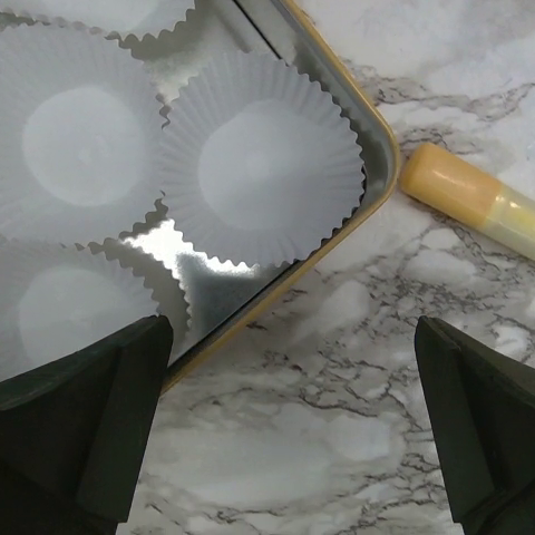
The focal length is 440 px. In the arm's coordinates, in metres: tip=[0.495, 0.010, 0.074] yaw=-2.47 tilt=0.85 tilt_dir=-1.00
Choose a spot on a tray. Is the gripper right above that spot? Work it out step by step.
Tray: at (230, 294)
Going straight down, the gripper lands at: (283, 310)
Offset right in the picture ≈ -0.024 m
Offset up in the picture ≈ 0.007 m
Picture right, in the arm's axes = (cos(yaw), sin(yaw)) = (cos(-2.47), sin(-2.47)) = (-0.783, -0.622)
Picture up, in the arm's axes = (-sin(yaw), cos(yaw)) = (0.622, -0.783)
Move = offset right × picture right + offset up × picture up = -0.024 × (-0.783, -0.622) + 0.007 × (0.622, -0.783) = (0.023, 0.009) m
Target = tip + move = (0.495, 0.010) + (0.023, 0.009) = (0.518, 0.019) m
Length of the move = √(0.023² + 0.009²) = 0.025 m
Lined up (within 0.02 m)? 0.025 ≥ 0.02, so no
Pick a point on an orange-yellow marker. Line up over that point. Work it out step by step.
Orange-yellow marker: at (437, 177)
Going straight down, the gripper lands at: (283, 310)
Offset right in the picture ≈ 0.065 m
Offset up in the picture ≈ 0.058 m
Picture right, in the arm's axes = (cos(yaw), sin(yaw)) = (cos(-2.47), sin(-2.47)) = (-0.783, -0.622)
Picture up, in the arm's axes = (-sin(yaw), cos(yaw)) = (0.622, -0.783)
Move = offset right × picture right + offset up × picture up = 0.065 × (-0.783, -0.622) + 0.058 × (0.622, -0.783) = (-0.015, -0.086) m
Target = tip + move = (0.495, 0.010) + (-0.015, -0.086) = (0.480, -0.076) m
Length of the move = √((-0.015)² + (-0.086)²) = 0.087 m
Lined up to begin with (within 0.02 m)? 0.087 ≥ 0.02, so no
